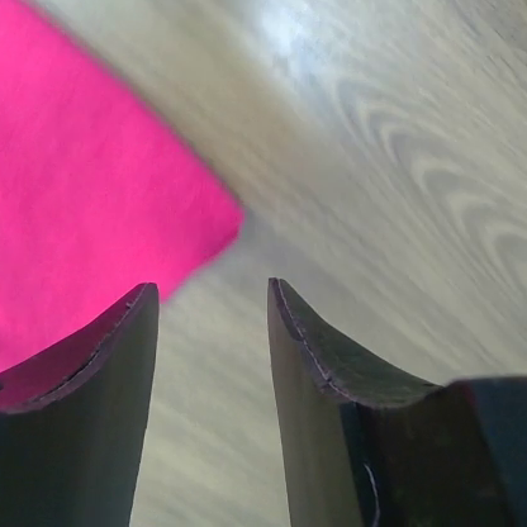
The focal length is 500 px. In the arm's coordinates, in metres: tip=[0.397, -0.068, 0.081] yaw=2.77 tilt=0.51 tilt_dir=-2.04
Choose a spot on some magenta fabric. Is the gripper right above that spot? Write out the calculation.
Magenta fabric: pixel (3, 190)
Spot straight below the gripper: (208, 228)
Offset right in the image ≈ -0.077 m
Offset up in the image ≈ 0.017 m
Image right, in the arm's axes = (cos(yaw), sin(yaw)) = (cos(2.77), sin(2.77)) = (-0.932, 0.363)
Image up, in the arm's axes = (-sin(yaw), cos(yaw)) = (-0.363, -0.932)
Move = offset right × image right + offset up × image up = -0.077 × (-0.932, 0.363) + 0.017 × (-0.363, -0.932) = (0.066, -0.044) m
Goal = tip + move = (0.397, -0.068) + (0.066, -0.044) = (0.463, -0.112) m
Distance to move = √(0.066² + (-0.044)²) = 0.079 m
Lined up (within 0.02 m)? 0.079 ≥ 0.02, so no
